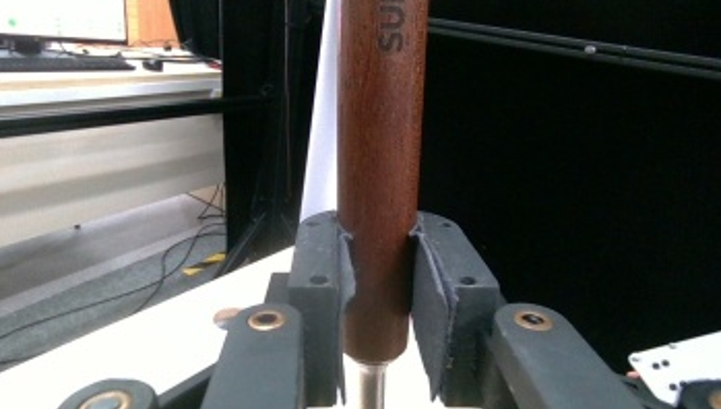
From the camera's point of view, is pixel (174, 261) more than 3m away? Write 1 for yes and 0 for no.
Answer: 0
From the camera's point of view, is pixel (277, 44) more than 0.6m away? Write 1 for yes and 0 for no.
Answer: 1
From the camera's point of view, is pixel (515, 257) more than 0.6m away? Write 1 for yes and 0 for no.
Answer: 1
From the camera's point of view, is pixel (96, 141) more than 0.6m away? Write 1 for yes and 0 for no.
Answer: 1
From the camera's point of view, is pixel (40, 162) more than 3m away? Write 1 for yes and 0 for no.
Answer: 0
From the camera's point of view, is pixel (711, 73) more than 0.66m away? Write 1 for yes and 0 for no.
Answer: 1
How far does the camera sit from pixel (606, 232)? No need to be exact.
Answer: The estimated depth of pixel (606, 232) from the camera is 1.2m.
